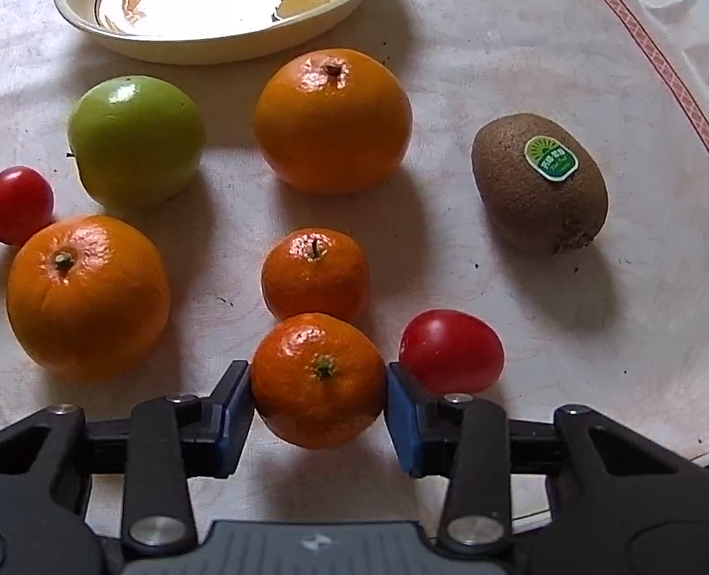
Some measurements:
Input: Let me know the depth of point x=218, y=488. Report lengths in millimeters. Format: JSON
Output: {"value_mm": 167}
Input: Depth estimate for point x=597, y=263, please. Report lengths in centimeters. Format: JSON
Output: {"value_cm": 21.7}
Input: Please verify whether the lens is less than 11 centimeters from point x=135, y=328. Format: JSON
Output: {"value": false}
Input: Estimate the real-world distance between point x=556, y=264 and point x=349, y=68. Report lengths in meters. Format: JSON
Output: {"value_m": 0.115}
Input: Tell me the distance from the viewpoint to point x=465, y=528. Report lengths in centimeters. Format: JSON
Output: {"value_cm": 6.1}
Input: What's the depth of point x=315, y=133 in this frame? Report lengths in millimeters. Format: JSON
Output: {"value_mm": 190}
